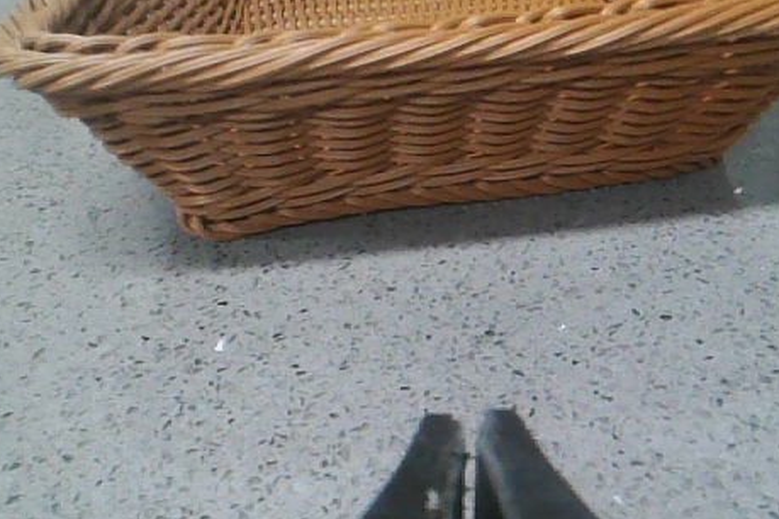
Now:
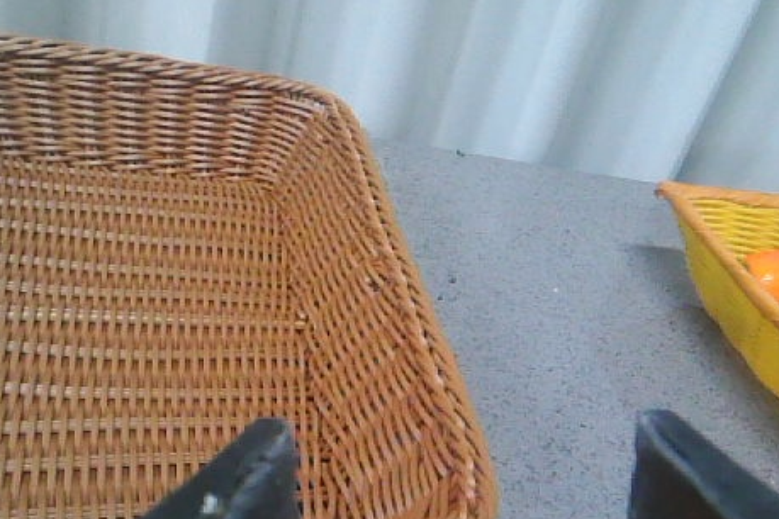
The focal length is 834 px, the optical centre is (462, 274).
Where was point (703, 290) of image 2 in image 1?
out of view
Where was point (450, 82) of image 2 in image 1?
out of view
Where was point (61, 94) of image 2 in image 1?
out of view
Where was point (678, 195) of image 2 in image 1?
out of view
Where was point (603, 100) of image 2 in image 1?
out of view
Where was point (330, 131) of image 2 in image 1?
out of view
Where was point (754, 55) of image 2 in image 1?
out of view
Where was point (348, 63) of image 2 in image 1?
out of view
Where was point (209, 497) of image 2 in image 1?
on the gripper
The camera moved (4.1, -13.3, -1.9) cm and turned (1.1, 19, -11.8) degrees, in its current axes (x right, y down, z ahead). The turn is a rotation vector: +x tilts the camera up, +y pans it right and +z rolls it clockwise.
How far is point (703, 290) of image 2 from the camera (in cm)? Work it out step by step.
Same point in image 1: out of view, so can't triangulate
Depth ~ 53.6 cm
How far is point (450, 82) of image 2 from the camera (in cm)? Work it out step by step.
Same point in image 1: out of view, so can't triangulate
Depth ~ 68.1 cm
